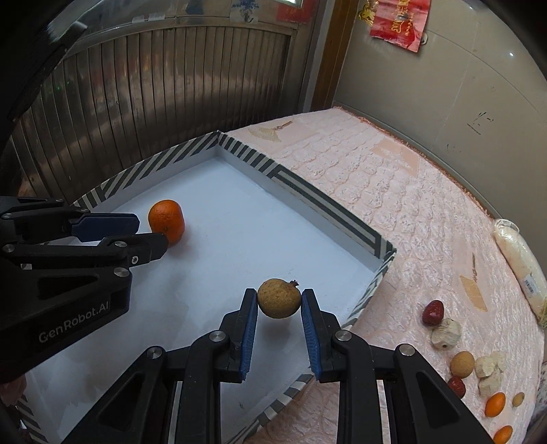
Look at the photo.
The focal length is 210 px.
[request] What is the distance between the camera and the spot at x=360, y=273?
[reply] Approx. 16.7 centimeters
[request] What's the camera's distance to the spot at x=169, y=168?
[reply] Approx. 19.8 centimeters
[request] Give me the depth of the spot at x=399, y=264.
[reply] Approx. 18.2 centimeters
[request] What's the distance to the spot at x=357, y=262 from the camera position?
[reply] Approx. 17.3 centimeters
[request] How far does the camera sit from the spot at x=226, y=420?
[reply] Approx. 9.0 centimeters
[request] the spot at x=217, y=343 or the spot at x=254, y=319 nearer to camera
[reply] The spot at x=217, y=343
[request] Length of the straight line joining the spot at x=169, y=168 and the spot at x=217, y=343?
[reply] Approx. 19.6 centimeters
